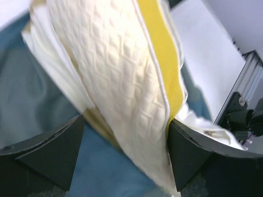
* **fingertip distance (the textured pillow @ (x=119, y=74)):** 4 cm
